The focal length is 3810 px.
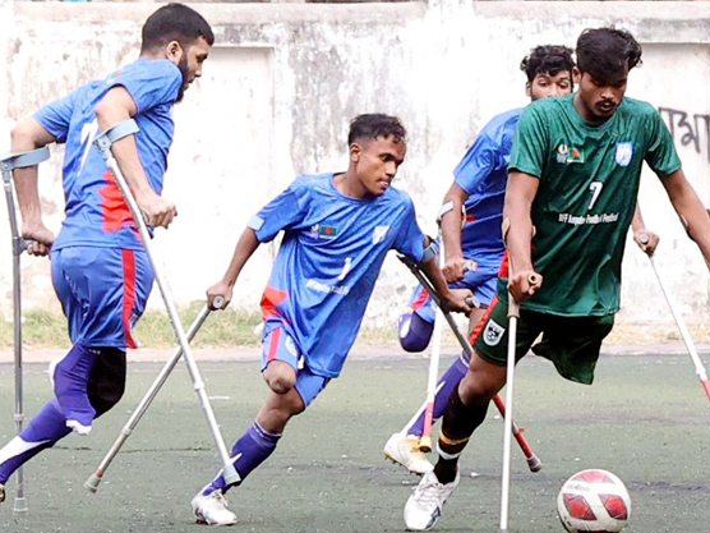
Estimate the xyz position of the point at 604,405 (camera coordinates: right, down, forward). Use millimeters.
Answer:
(1436, 801, 21988)

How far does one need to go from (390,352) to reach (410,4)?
3405 millimetres

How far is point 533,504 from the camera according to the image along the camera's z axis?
14606mm

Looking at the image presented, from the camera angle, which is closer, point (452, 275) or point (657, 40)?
point (452, 275)

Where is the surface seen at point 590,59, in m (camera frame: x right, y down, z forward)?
(0.76, -0.66, 12.27)

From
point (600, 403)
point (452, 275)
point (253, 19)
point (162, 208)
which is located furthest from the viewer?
point (253, 19)

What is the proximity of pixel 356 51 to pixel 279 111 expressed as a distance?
2.70ft

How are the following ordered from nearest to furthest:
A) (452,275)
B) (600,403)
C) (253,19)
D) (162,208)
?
(162,208) → (452,275) → (600,403) → (253,19)

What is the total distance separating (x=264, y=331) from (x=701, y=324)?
18645 mm

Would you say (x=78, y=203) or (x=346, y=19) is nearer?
(x=78, y=203)

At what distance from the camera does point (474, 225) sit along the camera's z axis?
16582 mm

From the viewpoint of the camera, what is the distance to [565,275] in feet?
42.4

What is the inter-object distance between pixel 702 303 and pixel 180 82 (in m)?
19.3

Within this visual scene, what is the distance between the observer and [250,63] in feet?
102

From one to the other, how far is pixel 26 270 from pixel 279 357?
656 inches

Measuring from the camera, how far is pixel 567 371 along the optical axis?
44.1 ft

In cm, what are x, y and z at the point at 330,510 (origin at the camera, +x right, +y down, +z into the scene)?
(-9, 91, 1429)

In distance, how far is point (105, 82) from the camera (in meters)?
13.2

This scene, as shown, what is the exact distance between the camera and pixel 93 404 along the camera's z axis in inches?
519

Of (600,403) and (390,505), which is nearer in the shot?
(390,505)

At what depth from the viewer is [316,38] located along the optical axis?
30934mm

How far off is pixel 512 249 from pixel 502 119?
11.9 ft

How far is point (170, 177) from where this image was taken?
30708 millimetres
